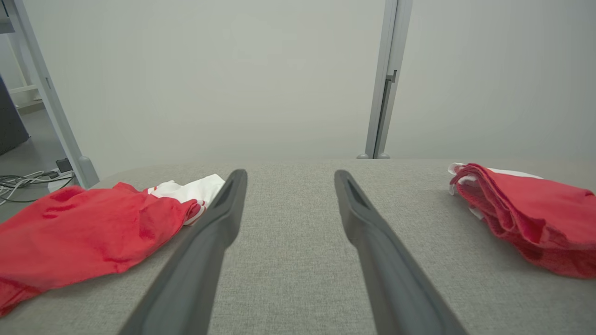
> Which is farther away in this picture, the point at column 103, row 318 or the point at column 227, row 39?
The point at column 227, row 39, by depth.
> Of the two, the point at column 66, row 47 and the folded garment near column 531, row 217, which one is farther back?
The point at column 66, row 47 is farther.
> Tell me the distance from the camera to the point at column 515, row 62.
It's roughly 61.7 cm from the lens.
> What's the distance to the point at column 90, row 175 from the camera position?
About 79.0 cm from the camera.
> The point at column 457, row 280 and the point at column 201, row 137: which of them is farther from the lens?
Probably the point at column 201, row 137.
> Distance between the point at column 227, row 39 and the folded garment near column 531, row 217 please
It's about 68.2 cm.
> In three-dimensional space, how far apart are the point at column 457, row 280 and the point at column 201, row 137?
Approximately 71.8 cm.
